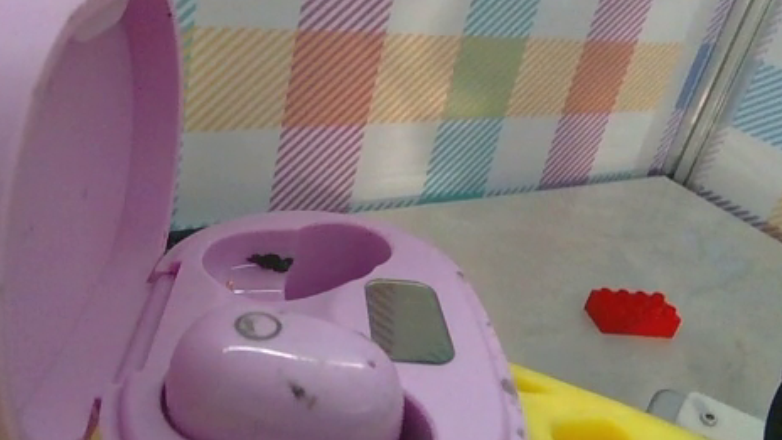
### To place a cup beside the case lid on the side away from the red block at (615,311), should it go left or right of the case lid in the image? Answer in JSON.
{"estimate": "left"}

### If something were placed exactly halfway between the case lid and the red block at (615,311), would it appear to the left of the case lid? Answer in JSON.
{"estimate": "no"}

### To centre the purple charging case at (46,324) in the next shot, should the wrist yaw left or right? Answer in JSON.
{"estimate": "left"}

